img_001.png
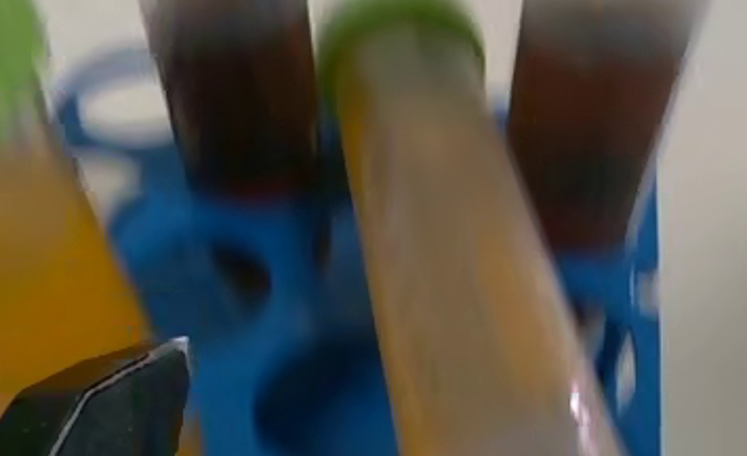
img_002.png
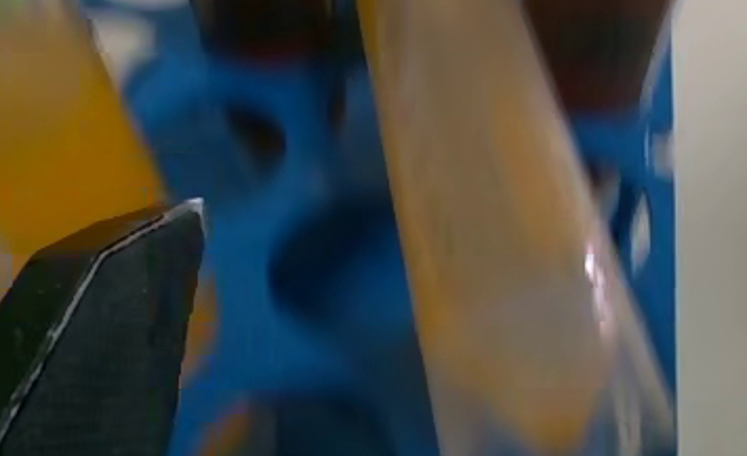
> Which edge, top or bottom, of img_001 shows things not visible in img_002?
top
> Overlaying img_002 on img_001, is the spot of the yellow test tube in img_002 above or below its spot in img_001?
above
